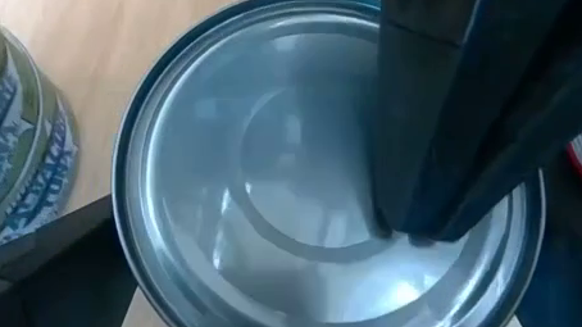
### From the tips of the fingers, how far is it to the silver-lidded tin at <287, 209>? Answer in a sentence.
The fingertips are 29 millimetres from the silver-lidded tin at <287, 209>.

